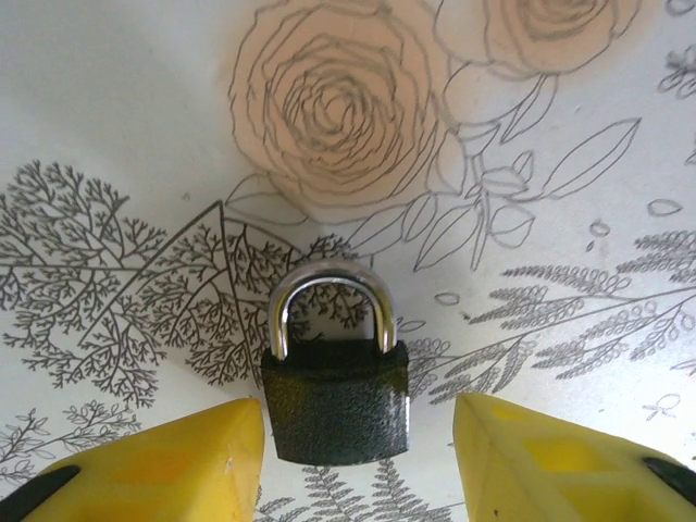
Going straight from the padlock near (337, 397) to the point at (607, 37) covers 3 in.
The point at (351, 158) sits 3 in from the camera.
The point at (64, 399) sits 4 in from the camera.
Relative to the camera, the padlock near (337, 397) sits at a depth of 3 in.
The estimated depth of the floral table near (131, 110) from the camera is 3 in.
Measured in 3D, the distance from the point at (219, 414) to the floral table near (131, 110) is 2 in.
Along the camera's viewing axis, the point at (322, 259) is 3 in out.
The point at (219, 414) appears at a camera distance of 3 in.
